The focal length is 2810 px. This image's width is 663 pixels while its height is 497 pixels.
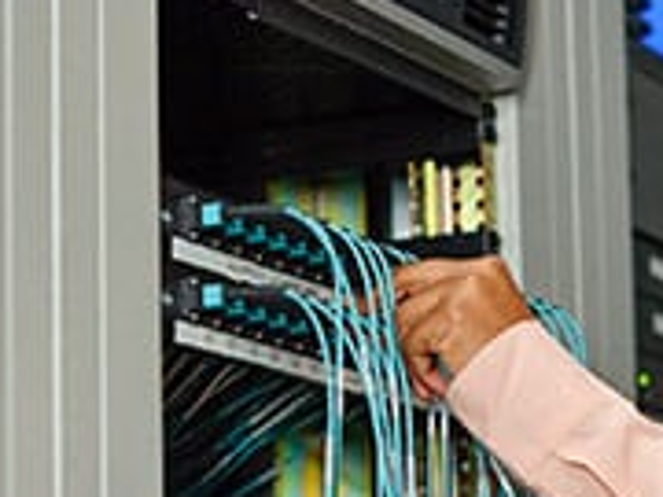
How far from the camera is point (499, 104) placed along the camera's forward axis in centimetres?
231

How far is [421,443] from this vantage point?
2.23m

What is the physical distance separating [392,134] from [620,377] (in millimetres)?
331

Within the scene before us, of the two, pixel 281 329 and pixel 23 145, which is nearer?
pixel 23 145

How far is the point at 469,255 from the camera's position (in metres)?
2.22

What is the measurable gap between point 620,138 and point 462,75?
0.31 metres

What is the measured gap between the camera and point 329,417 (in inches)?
78.0

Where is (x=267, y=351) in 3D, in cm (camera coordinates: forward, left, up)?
(193, 4, -7)

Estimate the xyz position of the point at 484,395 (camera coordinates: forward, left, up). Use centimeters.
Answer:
(190, -10, -10)

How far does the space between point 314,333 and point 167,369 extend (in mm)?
106

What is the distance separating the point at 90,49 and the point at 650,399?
94 cm

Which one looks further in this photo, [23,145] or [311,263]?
[311,263]

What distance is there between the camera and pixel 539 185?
2.33m

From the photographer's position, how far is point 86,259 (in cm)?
170

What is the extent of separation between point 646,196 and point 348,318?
69 centimetres

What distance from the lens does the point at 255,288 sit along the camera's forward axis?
1907 millimetres

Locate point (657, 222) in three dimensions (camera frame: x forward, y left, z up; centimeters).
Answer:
(261, -30, 2)

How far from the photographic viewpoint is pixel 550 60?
237cm

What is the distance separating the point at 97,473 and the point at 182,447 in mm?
449

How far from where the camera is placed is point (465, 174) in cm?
229
